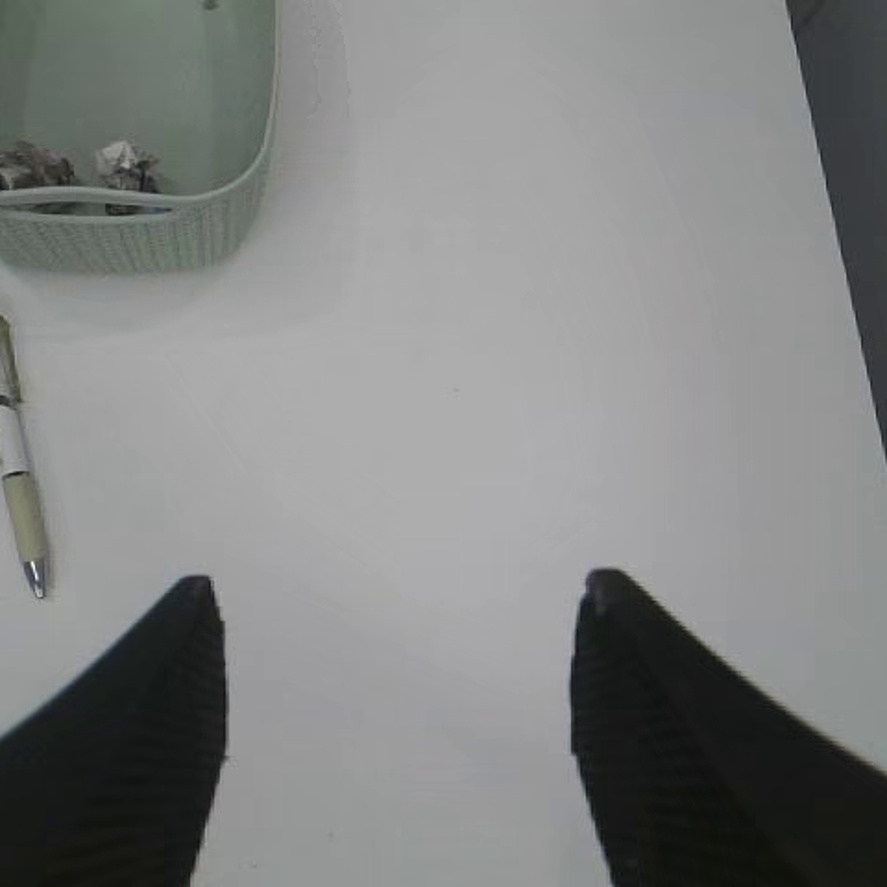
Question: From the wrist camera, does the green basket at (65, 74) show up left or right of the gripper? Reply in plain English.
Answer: Left, judging by the image.

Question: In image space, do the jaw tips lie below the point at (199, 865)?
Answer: No.

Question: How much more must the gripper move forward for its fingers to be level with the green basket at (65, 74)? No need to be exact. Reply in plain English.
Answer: Around 0.41 meters to go.

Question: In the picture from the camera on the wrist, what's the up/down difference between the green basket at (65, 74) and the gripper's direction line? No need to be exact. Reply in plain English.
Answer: Jog 0.03 meters up.

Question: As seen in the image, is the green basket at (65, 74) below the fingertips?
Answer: No.

